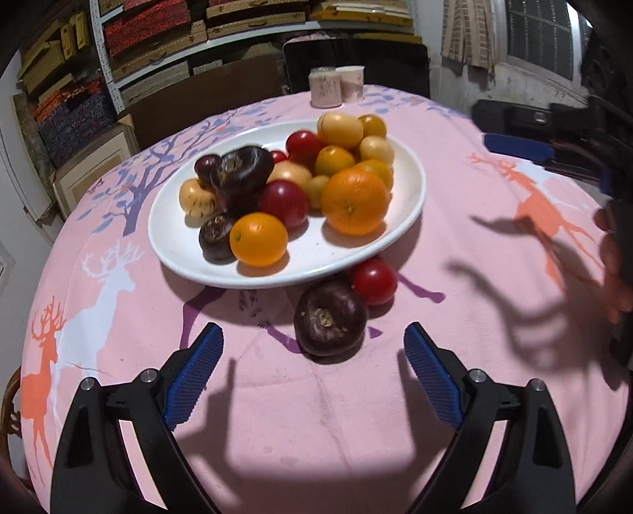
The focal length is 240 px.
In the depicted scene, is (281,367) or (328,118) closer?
(281,367)

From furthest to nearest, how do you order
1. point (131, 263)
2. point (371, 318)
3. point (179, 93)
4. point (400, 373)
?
point (179, 93) → point (131, 263) → point (371, 318) → point (400, 373)

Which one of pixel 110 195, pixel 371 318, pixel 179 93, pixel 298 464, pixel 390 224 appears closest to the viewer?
pixel 298 464

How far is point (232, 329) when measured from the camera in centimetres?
14.7

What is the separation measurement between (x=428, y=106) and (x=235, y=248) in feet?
1.593

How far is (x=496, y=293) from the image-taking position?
135mm

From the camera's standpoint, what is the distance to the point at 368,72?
3.545 feet

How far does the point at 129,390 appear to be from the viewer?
0.057 m

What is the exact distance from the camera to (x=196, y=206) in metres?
0.191

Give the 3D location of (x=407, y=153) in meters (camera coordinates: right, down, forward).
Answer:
(0.092, -0.103, 0.206)

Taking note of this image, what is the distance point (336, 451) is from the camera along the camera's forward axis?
3.68 inches

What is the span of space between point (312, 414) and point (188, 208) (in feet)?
0.607

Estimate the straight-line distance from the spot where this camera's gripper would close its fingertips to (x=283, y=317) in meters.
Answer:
0.026

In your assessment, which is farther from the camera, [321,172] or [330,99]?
[330,99]

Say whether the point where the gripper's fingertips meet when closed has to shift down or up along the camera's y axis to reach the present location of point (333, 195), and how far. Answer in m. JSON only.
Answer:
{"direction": "up", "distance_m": 0.077}

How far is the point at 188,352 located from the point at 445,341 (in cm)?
13.5

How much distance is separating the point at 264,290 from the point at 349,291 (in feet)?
0.213

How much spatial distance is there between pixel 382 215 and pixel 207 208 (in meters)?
0.147

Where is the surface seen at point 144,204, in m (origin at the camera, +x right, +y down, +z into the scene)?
(-0.231, -0.077, 0.271)

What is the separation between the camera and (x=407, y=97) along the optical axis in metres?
0.448

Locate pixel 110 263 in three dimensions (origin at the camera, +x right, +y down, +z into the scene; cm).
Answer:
(-22.6, 0.3, 20.2)

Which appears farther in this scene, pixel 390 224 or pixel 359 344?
pixel 390 224

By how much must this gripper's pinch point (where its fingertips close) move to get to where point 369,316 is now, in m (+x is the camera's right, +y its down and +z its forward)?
(0.035, -0.001, 0.012)

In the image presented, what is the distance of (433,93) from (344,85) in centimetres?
145.0

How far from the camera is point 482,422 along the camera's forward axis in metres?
0.045

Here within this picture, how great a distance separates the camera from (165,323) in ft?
0.496

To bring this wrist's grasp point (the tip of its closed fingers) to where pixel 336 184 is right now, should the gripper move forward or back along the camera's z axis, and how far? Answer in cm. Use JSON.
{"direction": "forward", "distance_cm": 2.1}
